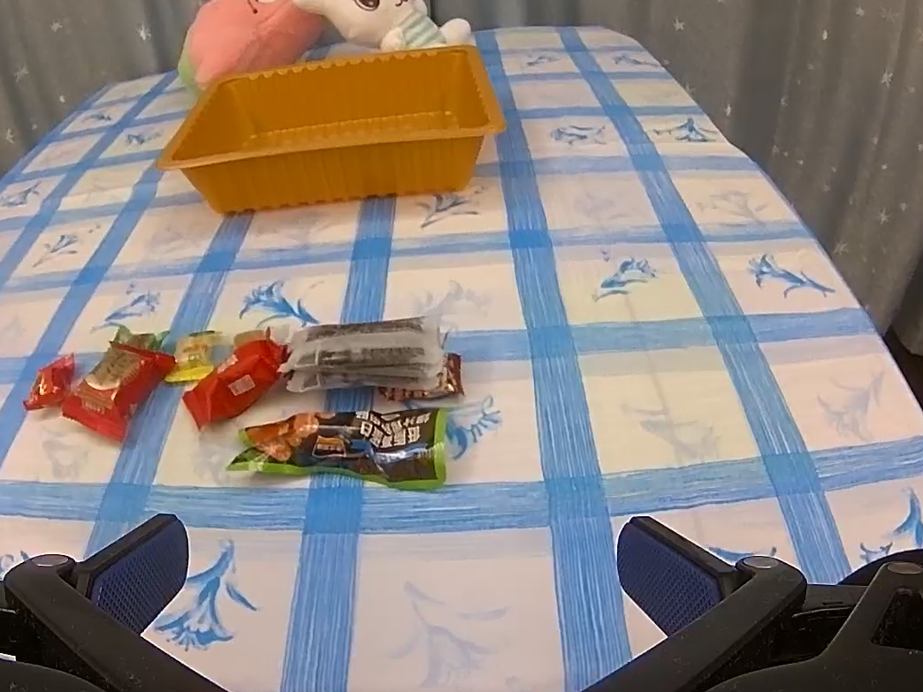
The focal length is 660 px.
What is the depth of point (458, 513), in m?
0.304
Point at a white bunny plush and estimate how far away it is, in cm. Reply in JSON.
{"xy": [372, 12], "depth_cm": 62.8}
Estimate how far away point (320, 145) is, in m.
0.459
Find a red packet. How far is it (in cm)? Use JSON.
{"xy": [245, 376], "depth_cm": 35.3}
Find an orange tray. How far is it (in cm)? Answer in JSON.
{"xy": [260, 156], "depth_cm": 46.0}
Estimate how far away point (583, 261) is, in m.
0.435
